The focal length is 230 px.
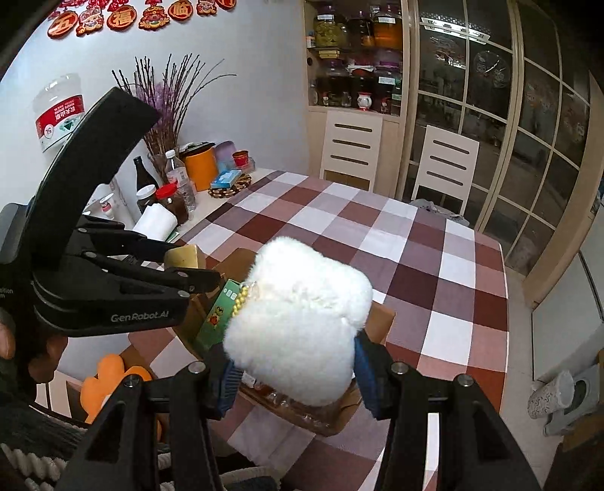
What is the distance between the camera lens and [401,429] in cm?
4.8

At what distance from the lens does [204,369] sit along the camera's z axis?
0.252 feet
